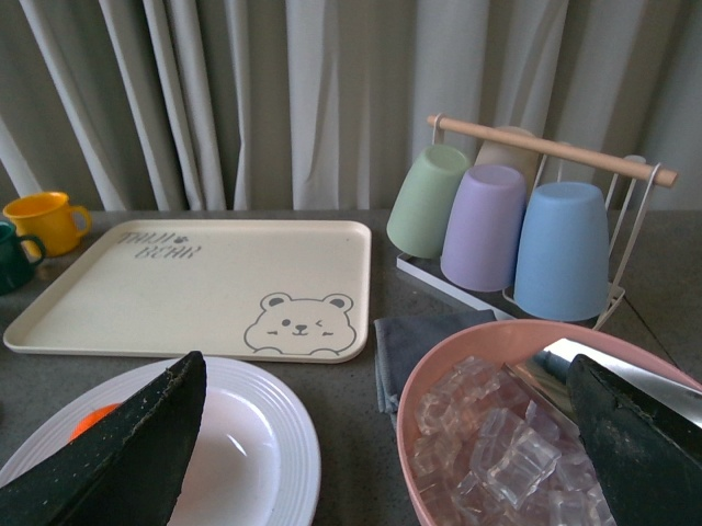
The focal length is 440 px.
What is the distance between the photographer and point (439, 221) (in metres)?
0.44

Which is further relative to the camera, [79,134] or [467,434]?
[79,134]

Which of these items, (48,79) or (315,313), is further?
(48,79)

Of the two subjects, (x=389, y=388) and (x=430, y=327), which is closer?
(x=389, y=388)

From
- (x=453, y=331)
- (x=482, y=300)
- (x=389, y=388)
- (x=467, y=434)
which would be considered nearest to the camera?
(x=467, y=434)

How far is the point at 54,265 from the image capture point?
581mm

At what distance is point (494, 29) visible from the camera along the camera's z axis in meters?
0.52

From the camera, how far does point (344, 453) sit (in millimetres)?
340

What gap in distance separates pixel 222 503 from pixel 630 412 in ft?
0.98

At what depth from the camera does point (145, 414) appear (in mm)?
76

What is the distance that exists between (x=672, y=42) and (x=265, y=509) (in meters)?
0.72

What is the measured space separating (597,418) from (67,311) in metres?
0.55

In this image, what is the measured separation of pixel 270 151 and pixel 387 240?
0.739ft

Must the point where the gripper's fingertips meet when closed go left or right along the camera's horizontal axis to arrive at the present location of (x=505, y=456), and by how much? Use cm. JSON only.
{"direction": "right", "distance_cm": 8.4}

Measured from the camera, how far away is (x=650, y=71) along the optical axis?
58.4 centimetres

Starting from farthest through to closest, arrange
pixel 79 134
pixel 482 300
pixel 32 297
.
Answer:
1. pixel 79 134
2. pixel 32 297
3. pixel 482 300

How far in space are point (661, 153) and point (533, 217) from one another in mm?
433

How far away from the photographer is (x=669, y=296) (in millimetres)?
498

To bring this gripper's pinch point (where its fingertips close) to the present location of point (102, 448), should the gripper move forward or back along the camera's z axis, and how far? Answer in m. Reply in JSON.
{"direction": "back", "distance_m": 0.032}

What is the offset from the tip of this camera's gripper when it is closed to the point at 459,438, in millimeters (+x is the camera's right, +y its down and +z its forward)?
(60, 84, 172)

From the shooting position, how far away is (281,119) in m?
0.63

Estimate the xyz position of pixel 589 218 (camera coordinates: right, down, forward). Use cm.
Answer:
(18.6, -3.9, 33.9)

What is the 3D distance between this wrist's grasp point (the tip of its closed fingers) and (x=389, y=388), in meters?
0.28

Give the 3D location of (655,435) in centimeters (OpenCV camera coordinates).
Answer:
(5.2, 2.9, 7.4)

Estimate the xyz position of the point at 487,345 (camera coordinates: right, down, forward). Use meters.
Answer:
(0.097, 0.055, 0.311)

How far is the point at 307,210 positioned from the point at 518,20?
0.38m

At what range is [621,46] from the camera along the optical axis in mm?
529
